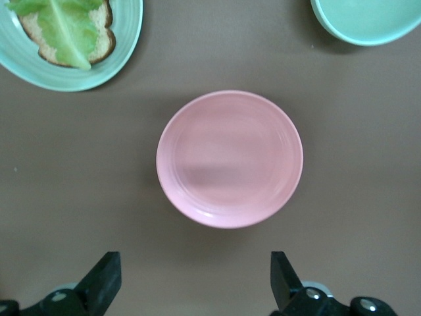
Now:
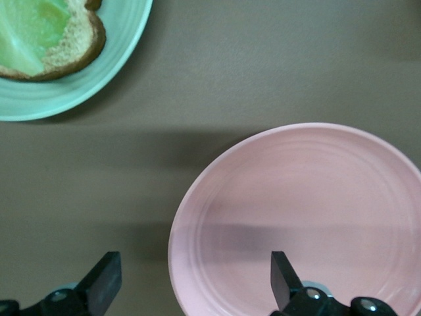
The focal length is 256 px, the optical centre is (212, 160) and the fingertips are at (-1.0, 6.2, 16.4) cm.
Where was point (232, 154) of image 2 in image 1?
[186, 109]
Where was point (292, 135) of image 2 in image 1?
[221, 97]
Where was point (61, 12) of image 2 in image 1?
[93, 33]
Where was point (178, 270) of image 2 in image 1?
[166, 183]
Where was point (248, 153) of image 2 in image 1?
[196, 109]
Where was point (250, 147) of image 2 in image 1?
[196, 106]
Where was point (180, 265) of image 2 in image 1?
[167, 180]
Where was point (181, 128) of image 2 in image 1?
[160, 95]
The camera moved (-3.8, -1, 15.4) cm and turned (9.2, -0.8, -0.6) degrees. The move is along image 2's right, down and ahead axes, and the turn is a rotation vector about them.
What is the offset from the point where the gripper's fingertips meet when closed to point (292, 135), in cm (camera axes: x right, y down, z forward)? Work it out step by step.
Same point in image 1: (221, 97)
Lens distortion: small
Without the rotation = (221, 97) rotated by (-9.2, 0.8, 0.6) degrees = (225, 139)
Disparity in x = 225 - 292 = -67 px
Pixels from centre = 225 - 212 = 13 px
Depth = (focal length * move right - pixels from centre * move ahead) / disparity = (256 * (-3.8) - 13 * 15.4) / (-67) = (-972.8 - 200.2) / (-67) = -1173 / (-67) = 17.5 cm
Right of the camera = (x - centre x) * depth / focal length = (292 - 212) * 17.5 / 256 = 5.5 cm
Down from the camera = (y - centre y) * depth / focal length = (135 - 160) * 17.5 / 256 = -1.7 cm
From the fingertips = (right, down, depth) - fingertips = (5.5, -1.7, 17.5) - (-1.0, 6.2, 16.4) = (6.5, -7.9, 1.1) cm
Would closing now pinch that exact spot? no
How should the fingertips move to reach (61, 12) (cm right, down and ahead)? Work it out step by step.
Same point in image 1: (93, 33)
Lens distortion: small
Without the rotation = (93, 33) rotated by (-9.2, 0.8, 0.6) degrees = (106, 80)
Disparity in y = 80 - 12 = 68 px
Pixels from centre = 80 - 160 = -80 px
Depth = (focal length * move down - pixels from centre * move ahead) / disparity = (256 * (-1) - (-80) * 15.4) / 68 = (-256 - (-1232)) / 68 = 976 / 68 = 14.4 cm
Right of the camera = (x - centre x) * depth / focal length = (61 - 212) * 14.4 / 256 = -8.5 cm
Down from the camera = (y - centre y) * depth / focal length = (12 - 160) * 14.4 / 256 = -8.3 cm
From the fingertips = (right, down, depth) - fingertips = (-8.5, -8.3, 14.4) - (-1.0, 6.2, 16.4) = (-7.5, -14.5, -2.0) cm
Would closing now pinch that exact spot? no
